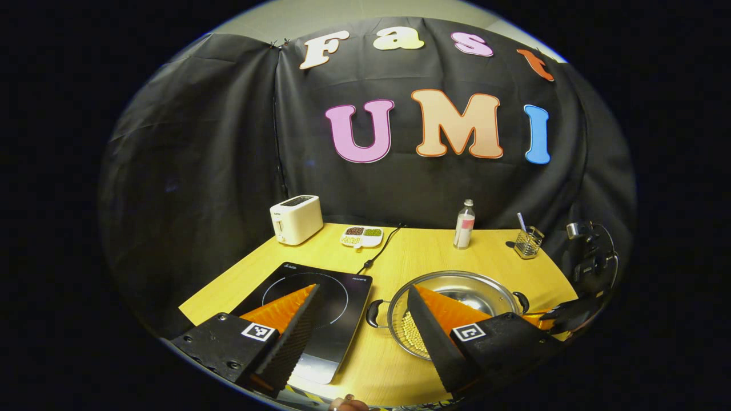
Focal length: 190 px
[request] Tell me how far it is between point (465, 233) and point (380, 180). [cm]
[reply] 40.7 cm or so.
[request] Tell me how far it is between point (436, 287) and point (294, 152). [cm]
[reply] 84.9 cm or so.
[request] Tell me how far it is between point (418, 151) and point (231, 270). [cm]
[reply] 84.1 cm or so.
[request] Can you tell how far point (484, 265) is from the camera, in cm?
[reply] Maybe 43.6 cm.
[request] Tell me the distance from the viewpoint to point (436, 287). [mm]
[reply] Approximately 343 mm.
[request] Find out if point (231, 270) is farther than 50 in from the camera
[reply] No
